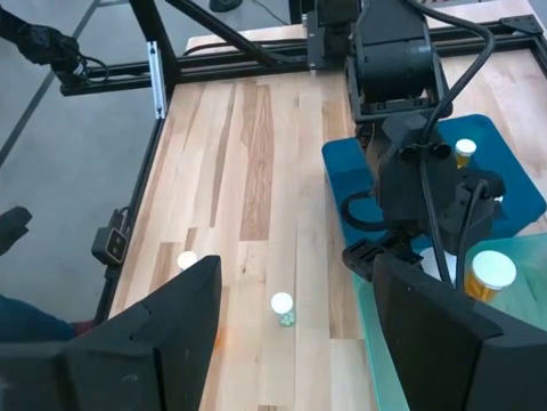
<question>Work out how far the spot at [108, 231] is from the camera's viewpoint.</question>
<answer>~56.0 centimeters</answer>
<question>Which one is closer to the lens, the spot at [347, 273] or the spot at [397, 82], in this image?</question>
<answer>the spot at [397, 82]</answer>
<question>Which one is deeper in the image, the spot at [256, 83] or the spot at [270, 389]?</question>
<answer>the spot at [256, 83]</answer>
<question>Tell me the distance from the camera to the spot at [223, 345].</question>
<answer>~48.7 centimeters</answer>
